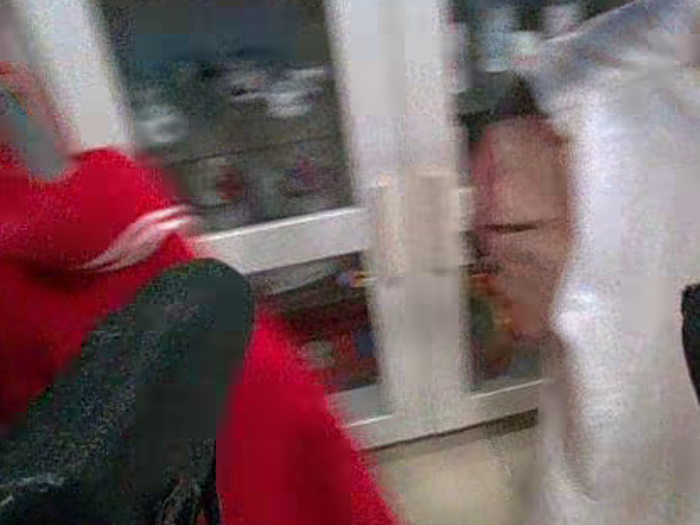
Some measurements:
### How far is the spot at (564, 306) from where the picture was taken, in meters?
Around 0.412 m.

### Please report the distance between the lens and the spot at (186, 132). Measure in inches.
33.3 in from the camera.

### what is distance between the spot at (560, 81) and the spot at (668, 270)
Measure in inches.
Roughly 4.9 in in a straight line.

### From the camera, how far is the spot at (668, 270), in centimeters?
I'd estimate 37.9 cm.

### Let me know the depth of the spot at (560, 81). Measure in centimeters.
Maybe 37.6 cm.

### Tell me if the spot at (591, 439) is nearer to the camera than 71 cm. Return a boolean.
True

